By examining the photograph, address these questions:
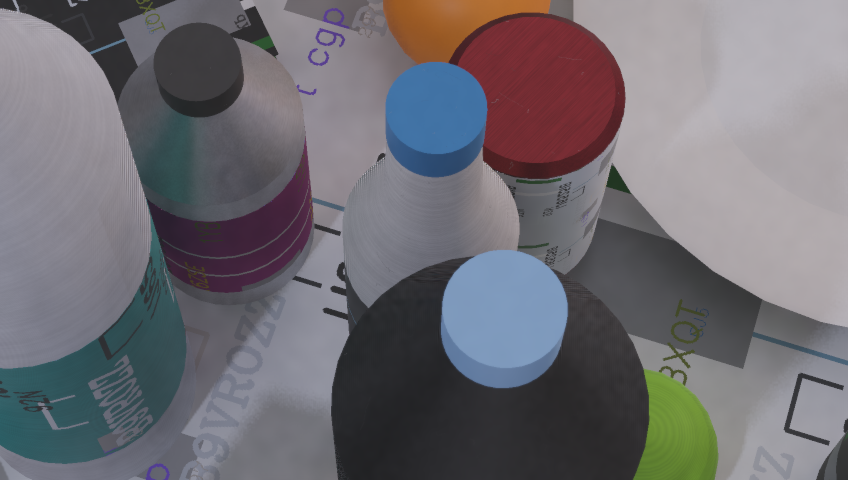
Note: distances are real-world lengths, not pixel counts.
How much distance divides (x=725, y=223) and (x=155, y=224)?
23.1cm

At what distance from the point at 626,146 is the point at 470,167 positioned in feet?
0.726

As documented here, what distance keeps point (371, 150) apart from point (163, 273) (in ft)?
0.562

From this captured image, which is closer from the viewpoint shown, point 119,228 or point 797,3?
point 119,228

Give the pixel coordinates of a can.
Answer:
(548, 125)

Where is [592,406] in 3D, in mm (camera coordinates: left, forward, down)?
(-44, 509, 43)

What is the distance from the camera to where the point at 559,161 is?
0.690m

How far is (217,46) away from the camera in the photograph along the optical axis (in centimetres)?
67.2

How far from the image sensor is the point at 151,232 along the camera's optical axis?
64.2 centimetres

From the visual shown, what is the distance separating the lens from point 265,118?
0.696 meters

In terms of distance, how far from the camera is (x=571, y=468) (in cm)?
51.1

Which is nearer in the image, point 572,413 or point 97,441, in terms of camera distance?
point 572,413

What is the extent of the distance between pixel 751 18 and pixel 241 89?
0.873 ft

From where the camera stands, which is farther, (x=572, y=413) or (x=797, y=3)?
(x=797, y=3)

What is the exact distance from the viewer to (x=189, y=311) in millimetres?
797

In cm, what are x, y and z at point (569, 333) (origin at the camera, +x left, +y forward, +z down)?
(-3.7, 49.9, 2.4)

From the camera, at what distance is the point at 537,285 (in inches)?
18.54

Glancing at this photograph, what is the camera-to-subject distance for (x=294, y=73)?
0.837m
